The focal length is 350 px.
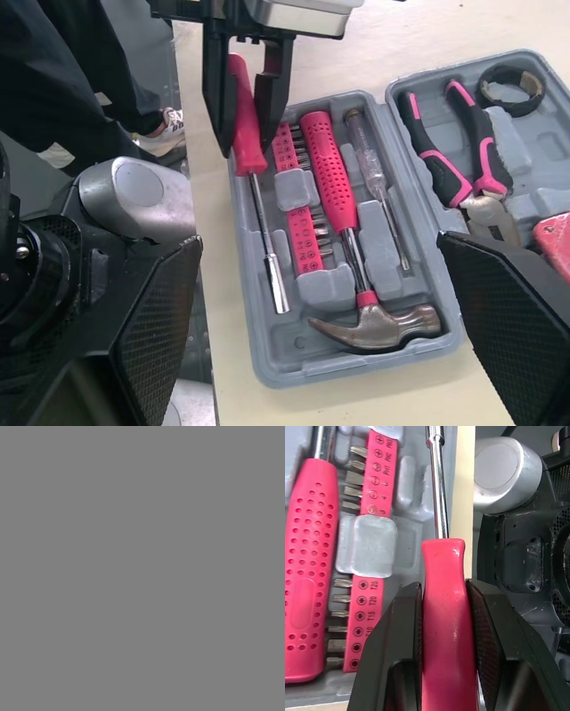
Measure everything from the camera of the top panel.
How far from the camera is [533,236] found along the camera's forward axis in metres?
0.21

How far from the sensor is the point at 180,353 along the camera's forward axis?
0.267ft

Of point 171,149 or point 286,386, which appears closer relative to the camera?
point 286,386

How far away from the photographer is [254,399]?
0.21m

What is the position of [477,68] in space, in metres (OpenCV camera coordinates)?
(0.149, -0.113, 0.270)

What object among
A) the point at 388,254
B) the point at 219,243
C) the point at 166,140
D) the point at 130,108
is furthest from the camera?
the point at 166,140

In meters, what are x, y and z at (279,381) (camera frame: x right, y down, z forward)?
(-0.004, 0.096, 0.197)

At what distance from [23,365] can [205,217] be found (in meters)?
0.17

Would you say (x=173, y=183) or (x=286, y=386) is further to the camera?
(x=173, y=183)

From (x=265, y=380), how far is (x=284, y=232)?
9.2cm

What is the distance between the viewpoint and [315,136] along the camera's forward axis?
0.877 feet

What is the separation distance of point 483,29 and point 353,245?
248 mm

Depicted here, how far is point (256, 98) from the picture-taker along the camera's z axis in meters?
0.22

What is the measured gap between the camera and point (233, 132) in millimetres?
214

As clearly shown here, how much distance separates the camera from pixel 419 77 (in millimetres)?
274

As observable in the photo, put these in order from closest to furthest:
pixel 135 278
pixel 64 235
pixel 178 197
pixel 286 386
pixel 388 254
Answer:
1. pixel 135 278
2. pixel 286 386
3. pixel 388 254
4. pixel 64 235
5. pixel 178 197

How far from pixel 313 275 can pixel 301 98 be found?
167 mm

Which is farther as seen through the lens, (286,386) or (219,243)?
(219,243)

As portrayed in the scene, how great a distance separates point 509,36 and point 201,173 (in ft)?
0.97

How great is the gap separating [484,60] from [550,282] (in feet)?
0.87

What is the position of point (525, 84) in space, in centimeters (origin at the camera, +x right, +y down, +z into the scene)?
(18.6, -10.0, 26.9)

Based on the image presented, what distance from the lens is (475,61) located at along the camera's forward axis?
269mm

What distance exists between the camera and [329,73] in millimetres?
317
